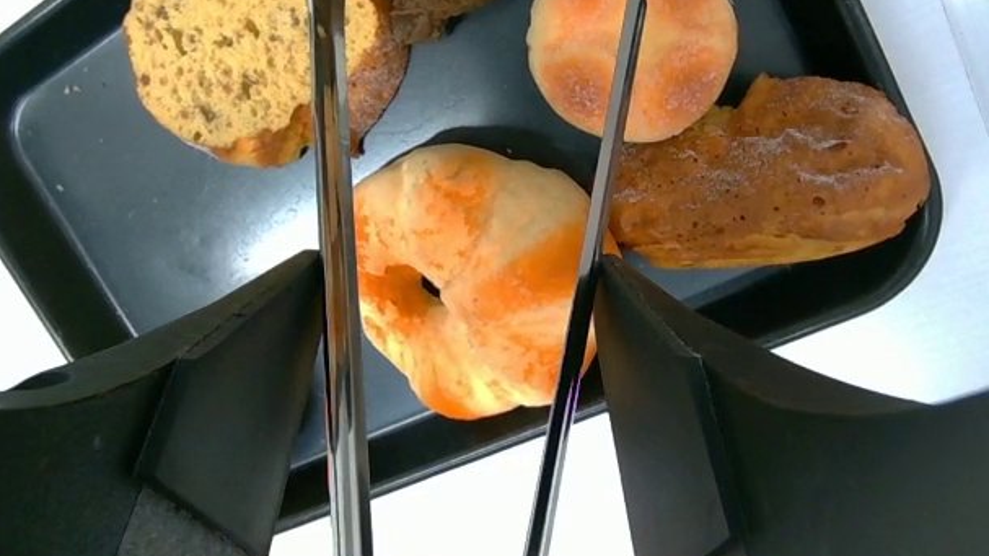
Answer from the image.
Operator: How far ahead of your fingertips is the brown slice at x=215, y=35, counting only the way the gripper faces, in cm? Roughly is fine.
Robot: roughly 11 cm
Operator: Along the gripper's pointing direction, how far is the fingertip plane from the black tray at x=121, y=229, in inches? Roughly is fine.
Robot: roughly 4 in
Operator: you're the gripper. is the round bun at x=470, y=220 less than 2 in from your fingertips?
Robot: no
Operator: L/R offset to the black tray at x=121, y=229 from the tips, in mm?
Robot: left 161 mm
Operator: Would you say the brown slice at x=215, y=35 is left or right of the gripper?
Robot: left
